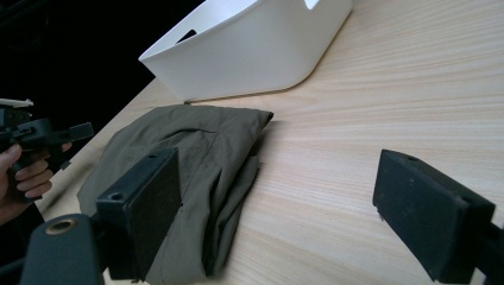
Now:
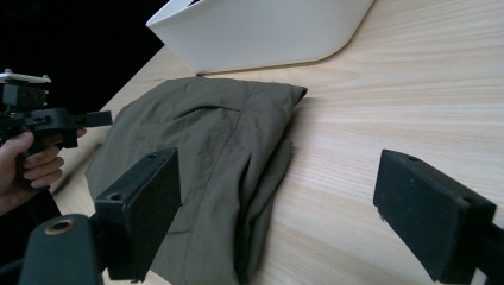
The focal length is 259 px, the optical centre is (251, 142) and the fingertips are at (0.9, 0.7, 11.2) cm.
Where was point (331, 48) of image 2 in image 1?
[297, 77]
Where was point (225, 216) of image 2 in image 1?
[197, 220]
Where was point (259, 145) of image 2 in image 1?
[228, 160]
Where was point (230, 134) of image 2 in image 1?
[206, 153]
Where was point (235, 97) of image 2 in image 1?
[212, 121]
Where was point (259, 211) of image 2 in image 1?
[228, 217]
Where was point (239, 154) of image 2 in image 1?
[212, 169]
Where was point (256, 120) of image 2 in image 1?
[227, 140]
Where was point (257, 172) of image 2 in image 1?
[226, 184]
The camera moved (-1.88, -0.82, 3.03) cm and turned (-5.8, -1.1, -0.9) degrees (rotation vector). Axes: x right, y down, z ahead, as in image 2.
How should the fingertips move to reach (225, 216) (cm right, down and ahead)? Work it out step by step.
In image 1: (197, 220)
Lens distortion: small
With the camera's turn undone = (197, 220) rotated by (5.8, 1.1, 0.9) degrees = (202, 191)
Parallax in y = 191 - 216 = -25 px
Pixels from centre = 191 - 142 = 49 px
Depth = (focal length * move down - pixels from centre * move ahead) / parallax = (259 * (-0.82) - 49 * 3.03) / (-25) = (-212.38 - 148.47) / (-25) = -360.85 / (-25) = 14.4 cm
Right of the camera = (x - centre x) * depth / focal length = (225 - 251) * 14.4 / 259 = -1.4 cm
Down from the camera = (y - centre y) * depth / focal length = (216 - 142) * 14.4 / 259 = 4.1 cm
Offset = (right, down, depth) - fingertips = (-1.4, 4.1, 14.4) - (0.9, 0.7, 11.2) = (-2.3, 3.4, 3.2) cm
Between the fingers? no
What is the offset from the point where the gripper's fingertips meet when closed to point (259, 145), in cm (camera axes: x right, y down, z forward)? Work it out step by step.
In image 1: (228, 160)
Lens distortion: small
With the camera's turn undone = (228, 160) rotated by (5.8, 1.1, 0.9) degrees = (233, 133)
Parallax in x = 233 - 259 = -26 px
Pixels from centre = 233 - 251 = -18 px
Depth = (focal length * move right - pixels from centre * move ahead) / parallax = (259 * (-1.88) - (-18) * 3.03) / (-26) = (-486.92 - (-54.54)) / (-26) = -432.38 / (-26) = 16.6 cm
Right of the camera = (x - centre x) * depth / focal length = (259 - 251) * 16.6 / 259 = 0.5 cm
Down from the camera = (y - centre y) * depth / focal length = (145 - 142) * 16.6 / 259 = 0.2 cm
Offset = (right, down, depth) - fingertips = (0.5, 0.2, 16.6) - (0.9, 0.7, 11.2) = (-0.4, -0.5, 5.4) cm
Between the fingers? no
